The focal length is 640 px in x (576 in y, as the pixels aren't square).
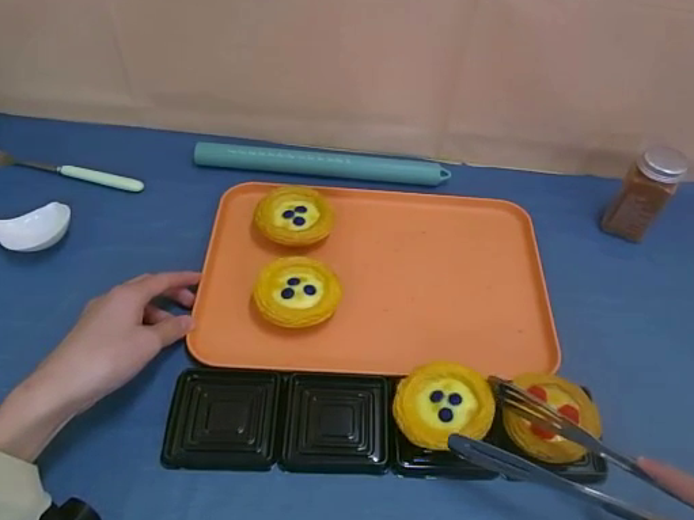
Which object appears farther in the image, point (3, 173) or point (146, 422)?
point (3, 173)

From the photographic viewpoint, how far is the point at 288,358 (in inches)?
20.60

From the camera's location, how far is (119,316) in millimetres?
459

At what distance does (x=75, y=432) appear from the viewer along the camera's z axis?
48.6cm

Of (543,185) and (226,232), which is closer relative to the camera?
(226,232)

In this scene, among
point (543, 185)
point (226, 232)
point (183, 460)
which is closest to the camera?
point (183, 460)

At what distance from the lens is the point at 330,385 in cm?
51.6

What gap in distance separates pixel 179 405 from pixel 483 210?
0.35 m

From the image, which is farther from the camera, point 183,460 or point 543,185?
point 543,185

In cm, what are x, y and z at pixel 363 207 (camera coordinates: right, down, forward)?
(1.7, -5.9, 63.5)

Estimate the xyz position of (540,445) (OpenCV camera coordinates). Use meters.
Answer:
(0.138, 0.146, 0.468)

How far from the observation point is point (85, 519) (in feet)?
1.39

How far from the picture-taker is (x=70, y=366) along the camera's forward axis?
43.0 cm

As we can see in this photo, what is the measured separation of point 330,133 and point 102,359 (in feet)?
1.18

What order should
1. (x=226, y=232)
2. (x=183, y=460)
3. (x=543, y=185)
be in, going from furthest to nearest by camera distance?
(x=543, y=185)
(x=226, y=232)
(x=183, y=460)

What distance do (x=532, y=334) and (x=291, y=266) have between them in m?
0.22

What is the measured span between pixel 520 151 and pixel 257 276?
32.7 cm

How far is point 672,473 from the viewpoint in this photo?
387 millimetres

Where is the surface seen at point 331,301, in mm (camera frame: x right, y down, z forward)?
(-12, 37, 544)

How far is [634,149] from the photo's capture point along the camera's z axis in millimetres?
670

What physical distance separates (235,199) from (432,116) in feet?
0.73

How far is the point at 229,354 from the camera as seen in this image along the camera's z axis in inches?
20.55

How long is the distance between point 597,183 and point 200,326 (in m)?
0.46
